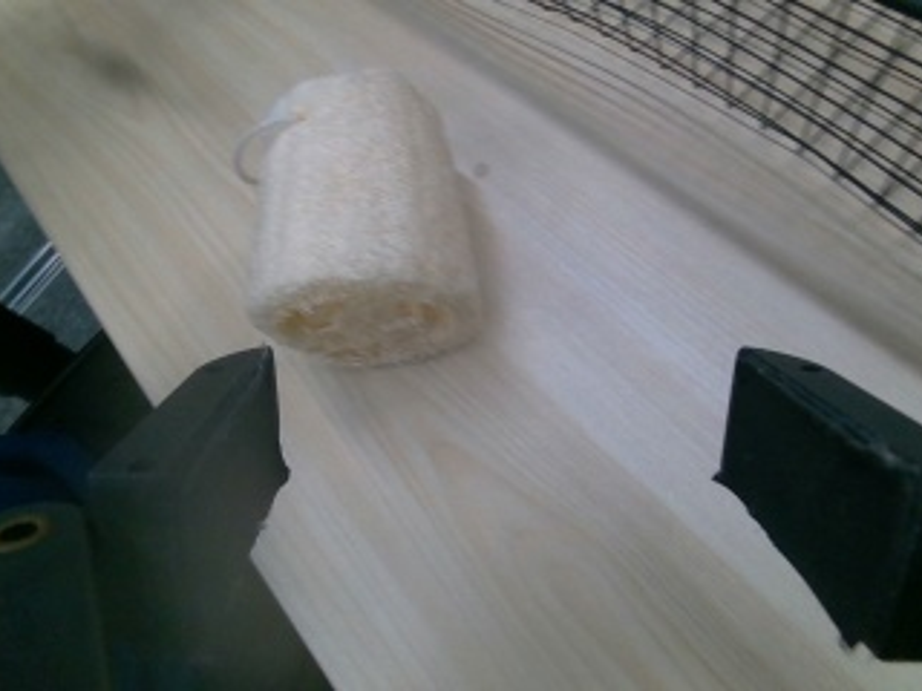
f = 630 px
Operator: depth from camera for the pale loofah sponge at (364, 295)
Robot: 0.159 m
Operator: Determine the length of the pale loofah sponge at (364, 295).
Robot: 0.088 m
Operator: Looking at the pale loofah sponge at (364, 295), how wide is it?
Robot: 0.055 m
